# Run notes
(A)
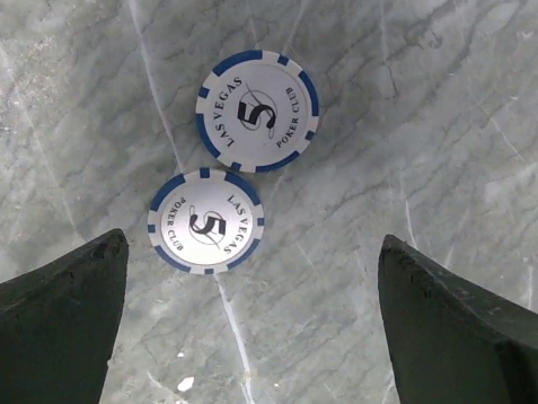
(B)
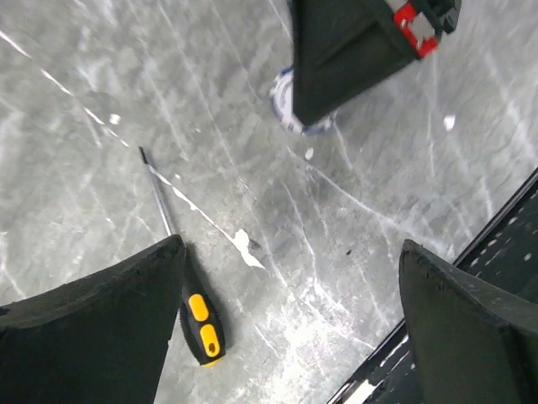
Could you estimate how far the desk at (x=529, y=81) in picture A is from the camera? The camera sees the desk at (x=529, y=81) in picture A at a depth of 17 centimeters.
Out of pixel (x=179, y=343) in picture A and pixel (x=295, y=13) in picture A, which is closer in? Between pixel (x=179, y=343) in picture A and pixel (x=295, y=13) in picture A, the one more in the foreground is pixel (x=295, y=13) in picture A.
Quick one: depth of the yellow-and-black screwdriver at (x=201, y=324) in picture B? The yellow-and-black screwdriver at (x=201, y=324) in picture B has a depth from the camera of 27 centimeters.
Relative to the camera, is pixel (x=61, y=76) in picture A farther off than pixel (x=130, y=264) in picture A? nope
